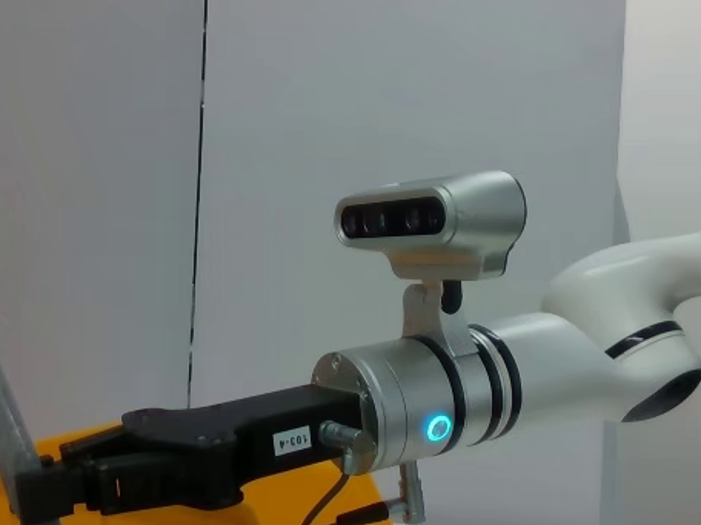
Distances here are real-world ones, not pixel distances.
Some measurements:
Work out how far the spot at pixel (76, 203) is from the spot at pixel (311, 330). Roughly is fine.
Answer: Best guess: 279 millimetres.
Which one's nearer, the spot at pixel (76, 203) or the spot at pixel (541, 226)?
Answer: The spot at pixel (76, 203) is the nearer one.
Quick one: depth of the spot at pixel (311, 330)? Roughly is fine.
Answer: About 931 millimetres.
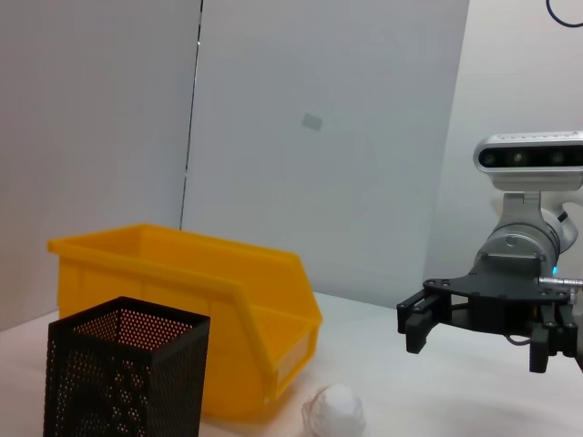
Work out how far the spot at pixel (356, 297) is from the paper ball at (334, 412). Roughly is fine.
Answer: Best guess: 471 millimetres.
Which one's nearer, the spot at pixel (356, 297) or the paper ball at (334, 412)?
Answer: The paper ball at (334, 412) is the nearer one.
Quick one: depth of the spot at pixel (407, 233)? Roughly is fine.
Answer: About 869 millimetres.
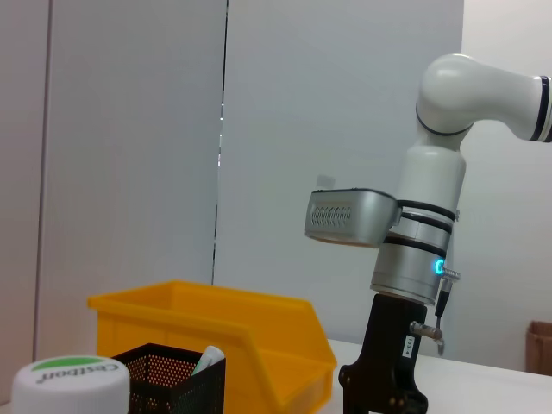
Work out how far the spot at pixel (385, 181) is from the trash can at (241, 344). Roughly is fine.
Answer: Best guess: 514 millimetres.
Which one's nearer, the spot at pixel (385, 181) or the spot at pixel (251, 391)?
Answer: The spot at pixel (251, 391) is the nearer one.
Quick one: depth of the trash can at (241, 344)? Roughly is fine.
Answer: About 447 millimetres.
